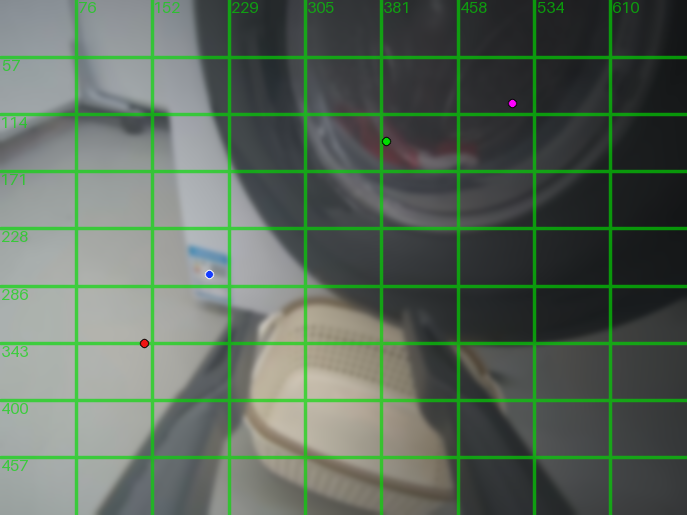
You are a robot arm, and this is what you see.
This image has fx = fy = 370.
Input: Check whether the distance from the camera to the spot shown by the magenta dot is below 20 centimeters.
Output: no
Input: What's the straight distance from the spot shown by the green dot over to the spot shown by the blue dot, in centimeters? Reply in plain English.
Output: As the crow flies, the spot shown by the green dot to the spot shown by the blue dot is 32.9 centimeters.
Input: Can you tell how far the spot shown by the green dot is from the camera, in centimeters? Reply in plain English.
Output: From the lens, the spot shown by the green dot is about 43.1 centimeters away.
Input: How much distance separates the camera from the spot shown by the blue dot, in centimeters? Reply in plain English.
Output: Looking through the camera, the spot shown by the blue dot is about 57.0 centimeters away.
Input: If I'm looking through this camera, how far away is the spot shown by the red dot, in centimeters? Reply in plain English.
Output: From the lens, the spot shown by the red dot is about 55.7 centimeters away.
